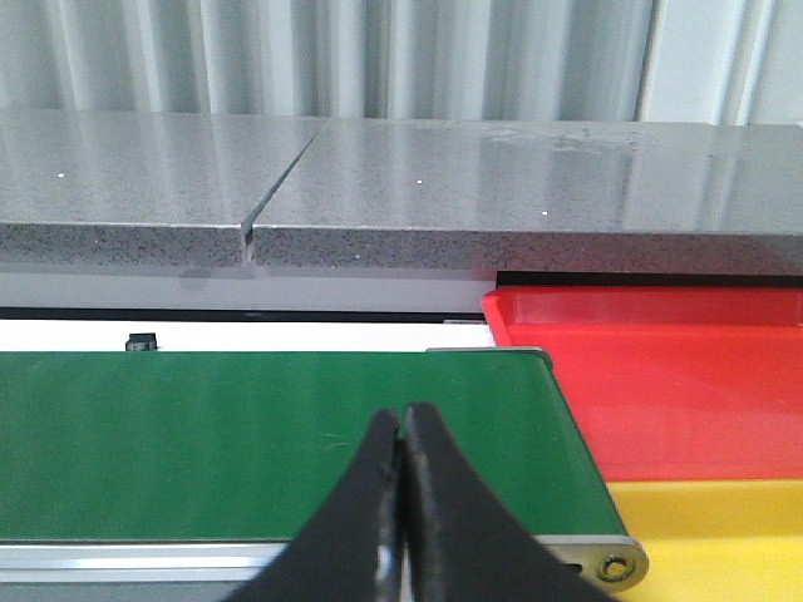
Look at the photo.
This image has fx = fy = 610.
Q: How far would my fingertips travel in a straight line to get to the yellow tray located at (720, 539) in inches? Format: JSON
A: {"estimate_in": 11.1}
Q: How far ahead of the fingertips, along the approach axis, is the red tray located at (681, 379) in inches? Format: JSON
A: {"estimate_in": 12.6}
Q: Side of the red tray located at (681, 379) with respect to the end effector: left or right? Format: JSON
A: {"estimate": "right"}
